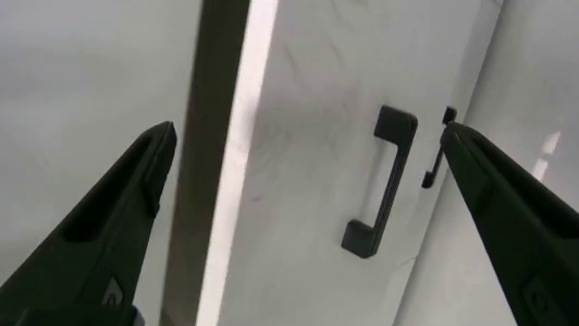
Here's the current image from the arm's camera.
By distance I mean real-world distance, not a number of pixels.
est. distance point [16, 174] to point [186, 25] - 10cm
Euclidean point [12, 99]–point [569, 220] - 18cm
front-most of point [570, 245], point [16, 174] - point [570, 245]
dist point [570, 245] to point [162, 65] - 17cm
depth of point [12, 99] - 14cm
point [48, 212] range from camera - 16cm
